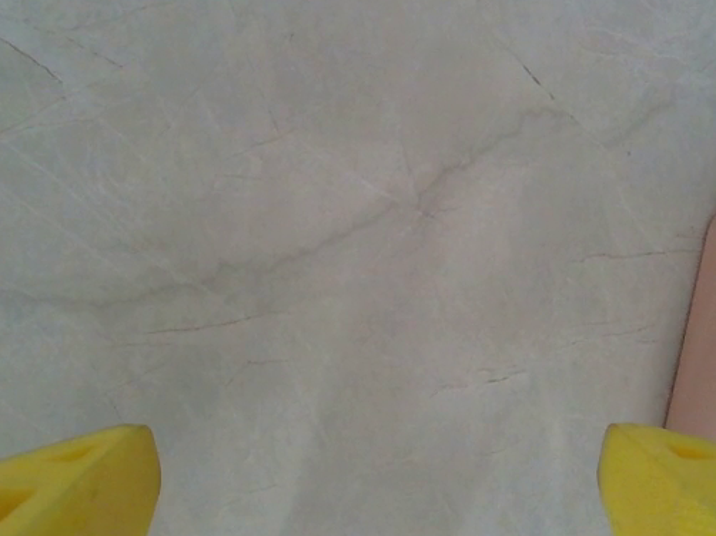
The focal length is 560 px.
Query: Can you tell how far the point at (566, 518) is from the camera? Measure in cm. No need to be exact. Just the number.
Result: 22
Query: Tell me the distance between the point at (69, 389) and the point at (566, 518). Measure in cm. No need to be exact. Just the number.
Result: 19
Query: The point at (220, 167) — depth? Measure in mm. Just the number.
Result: 177
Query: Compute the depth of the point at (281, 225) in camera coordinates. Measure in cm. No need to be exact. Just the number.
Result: 18
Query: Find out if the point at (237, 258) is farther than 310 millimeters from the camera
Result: No
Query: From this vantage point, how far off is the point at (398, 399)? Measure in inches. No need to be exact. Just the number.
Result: 8
